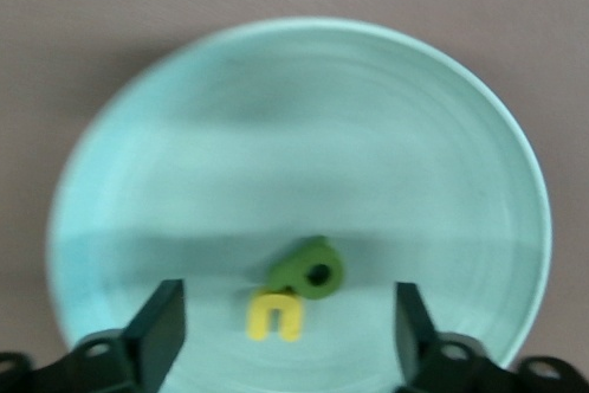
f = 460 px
**Question:** Euclidean distance, fingertips → the green plate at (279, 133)?
**Answer:** 6.7 centimetres.

